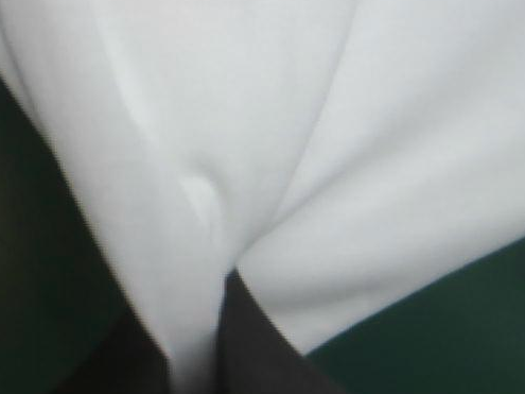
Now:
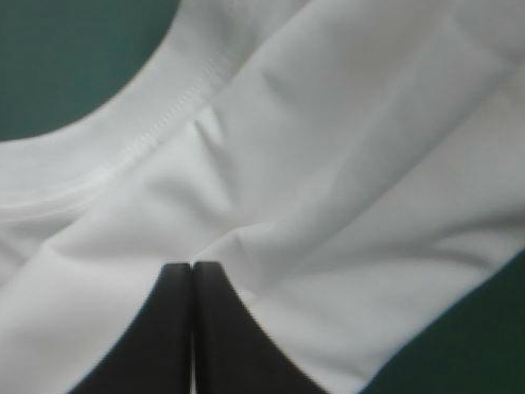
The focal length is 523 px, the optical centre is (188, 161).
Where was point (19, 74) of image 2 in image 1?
out of view
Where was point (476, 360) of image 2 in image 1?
out of view
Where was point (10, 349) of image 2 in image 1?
out of view
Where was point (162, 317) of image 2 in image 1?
on the gripper
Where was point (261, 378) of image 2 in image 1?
on the gripper
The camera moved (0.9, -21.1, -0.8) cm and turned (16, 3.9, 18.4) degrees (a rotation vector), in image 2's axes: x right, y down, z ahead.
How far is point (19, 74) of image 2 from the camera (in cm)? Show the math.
Match in image 1: out of view, so can't triangulate
Depth by eye ≈ 19.3 cm
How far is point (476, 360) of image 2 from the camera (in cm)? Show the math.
Match in image 1: out of view, so can't triangulate
Depth by eye ≈ 22.3 cm
